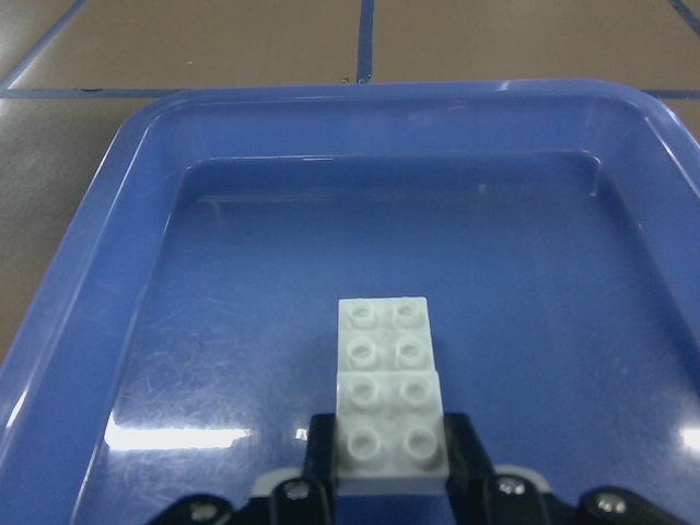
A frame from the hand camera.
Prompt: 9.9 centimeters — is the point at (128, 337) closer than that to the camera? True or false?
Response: False.

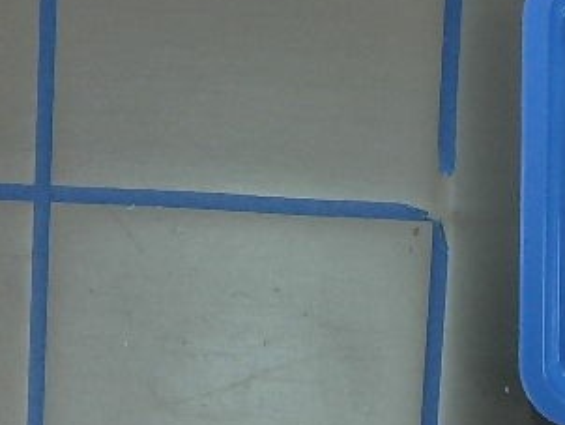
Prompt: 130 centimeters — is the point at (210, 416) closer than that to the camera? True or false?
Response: True.

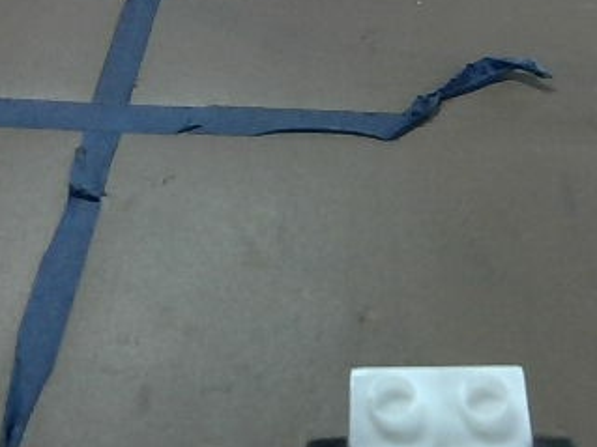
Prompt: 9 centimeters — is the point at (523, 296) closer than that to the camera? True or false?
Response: False.

